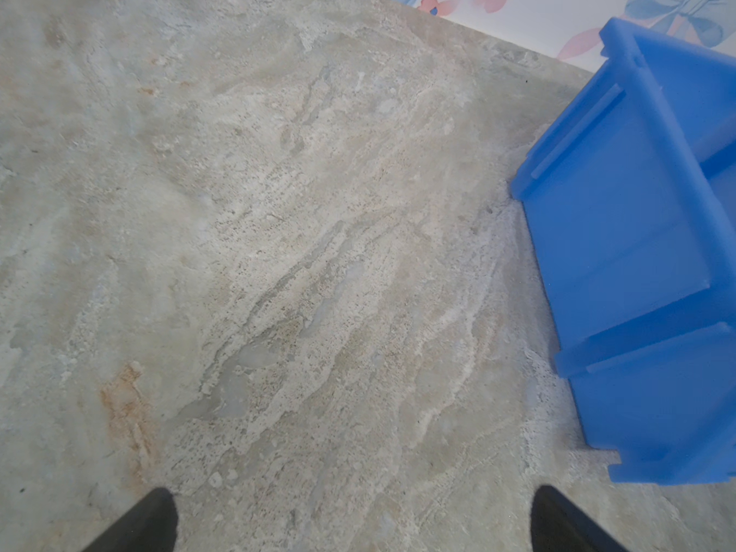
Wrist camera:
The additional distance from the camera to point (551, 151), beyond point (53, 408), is 11 cm.
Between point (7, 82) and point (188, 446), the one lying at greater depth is point (7, 82).
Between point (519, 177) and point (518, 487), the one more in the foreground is point (518, 487).
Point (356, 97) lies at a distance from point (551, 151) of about 16 cm.
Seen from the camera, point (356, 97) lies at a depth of 32 cm.
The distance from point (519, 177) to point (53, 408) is 33 cm.
